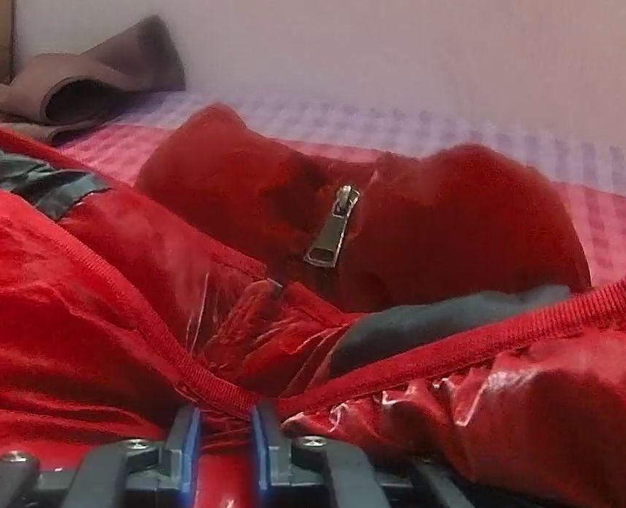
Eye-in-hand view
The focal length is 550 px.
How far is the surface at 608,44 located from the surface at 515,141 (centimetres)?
12.7cm
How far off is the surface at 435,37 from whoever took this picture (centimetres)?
47.8cm
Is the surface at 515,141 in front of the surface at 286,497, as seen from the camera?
No
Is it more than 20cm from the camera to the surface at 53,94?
Yes
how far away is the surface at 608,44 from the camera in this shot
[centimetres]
40.0cm
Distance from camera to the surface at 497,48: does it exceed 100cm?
No
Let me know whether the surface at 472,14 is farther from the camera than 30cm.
Yes
